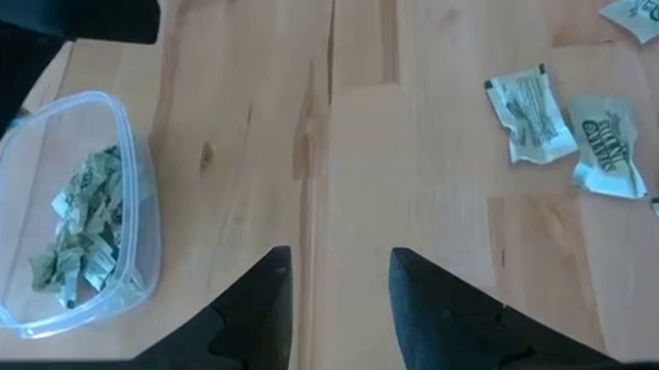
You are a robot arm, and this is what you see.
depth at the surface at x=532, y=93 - 0.26 m
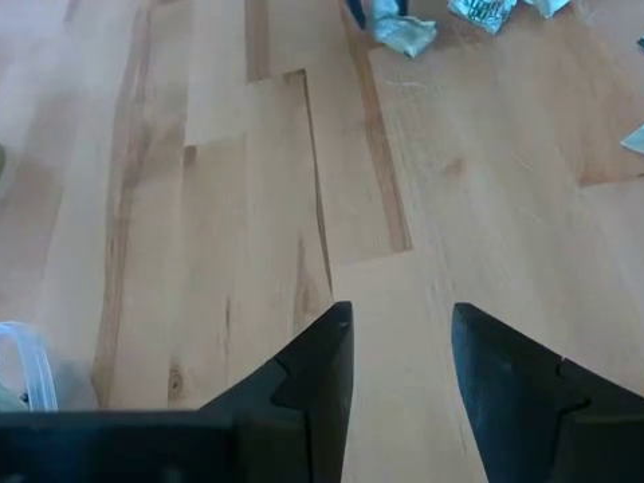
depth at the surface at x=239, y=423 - 0.04 m
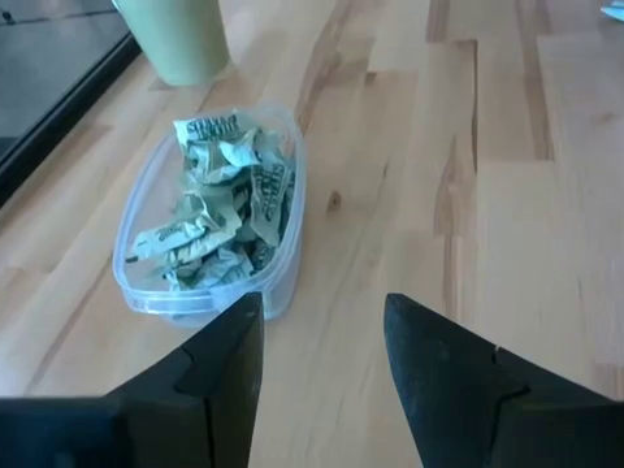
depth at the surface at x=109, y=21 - 3.02 m
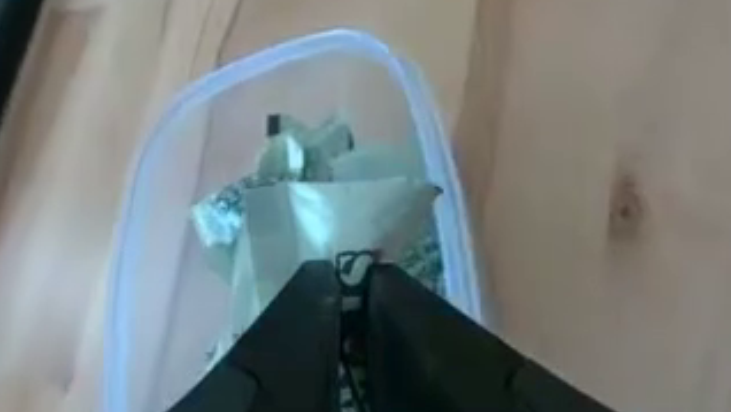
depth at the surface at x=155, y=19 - 0.30 m
